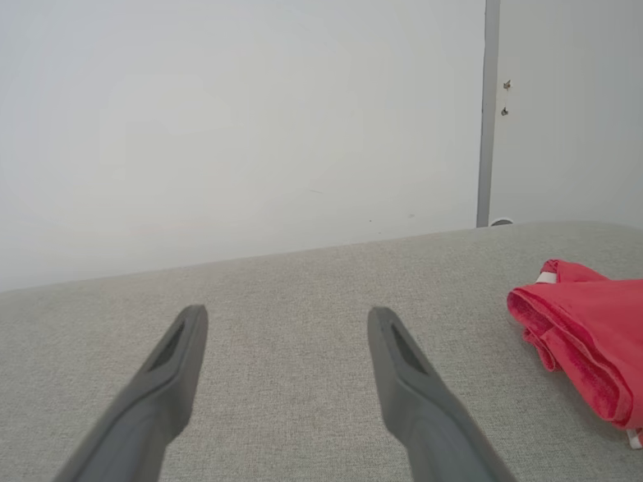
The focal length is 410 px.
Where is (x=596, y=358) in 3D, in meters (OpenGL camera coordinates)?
(0.152, -0.065, -0.234)

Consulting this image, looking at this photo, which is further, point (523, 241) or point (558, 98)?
point (558, 98)

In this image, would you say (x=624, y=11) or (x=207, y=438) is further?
(x=624, y=11)

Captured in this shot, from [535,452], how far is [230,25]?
56.6 cm

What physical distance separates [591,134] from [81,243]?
2.754ft

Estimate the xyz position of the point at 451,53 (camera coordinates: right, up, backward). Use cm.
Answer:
(17.5, 25.4, -56.6)

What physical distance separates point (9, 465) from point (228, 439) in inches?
6.44

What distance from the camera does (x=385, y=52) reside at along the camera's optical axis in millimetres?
562

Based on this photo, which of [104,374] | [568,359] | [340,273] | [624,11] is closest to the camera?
[568,359]

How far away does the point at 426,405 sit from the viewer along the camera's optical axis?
2.99 inches

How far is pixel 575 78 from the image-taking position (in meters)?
0.596

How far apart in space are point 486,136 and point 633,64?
0.214 metres

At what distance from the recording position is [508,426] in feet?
0.810

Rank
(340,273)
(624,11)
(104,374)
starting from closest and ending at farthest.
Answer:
(104,374)
(340,273)
(624,11)

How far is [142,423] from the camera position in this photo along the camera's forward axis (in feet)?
0.226

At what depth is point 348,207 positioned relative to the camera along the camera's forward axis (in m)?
0.658

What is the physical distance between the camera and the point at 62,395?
30.9cm

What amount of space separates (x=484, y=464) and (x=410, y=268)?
357 mm

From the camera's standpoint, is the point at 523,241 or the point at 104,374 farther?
the point at 523,241

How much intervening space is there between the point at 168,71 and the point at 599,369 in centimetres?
59.0

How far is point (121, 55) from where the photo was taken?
0.548 metres

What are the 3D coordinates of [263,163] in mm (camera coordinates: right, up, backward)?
(-91, 120, -624)

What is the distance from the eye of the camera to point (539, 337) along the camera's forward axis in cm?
27.4
